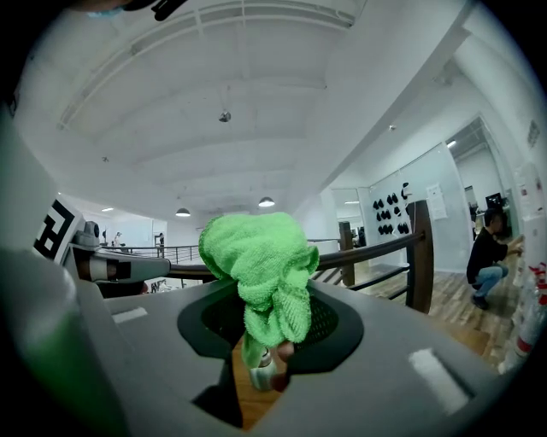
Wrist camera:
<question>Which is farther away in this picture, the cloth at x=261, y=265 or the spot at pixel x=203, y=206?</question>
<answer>the spot at pixel x=203, y=206</answer>
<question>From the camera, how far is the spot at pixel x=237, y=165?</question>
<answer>3.78 metres</answer>
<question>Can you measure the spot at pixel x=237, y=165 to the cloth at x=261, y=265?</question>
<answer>4.16 metres</answer>
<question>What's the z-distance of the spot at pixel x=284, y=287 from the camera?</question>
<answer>0.07 metres</answer>
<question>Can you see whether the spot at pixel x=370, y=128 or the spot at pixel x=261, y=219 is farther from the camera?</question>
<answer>the spot at pixel x=370, y=128</answer>
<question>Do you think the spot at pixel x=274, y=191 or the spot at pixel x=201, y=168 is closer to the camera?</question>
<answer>the spot at pixel x=201, y=168</answer>
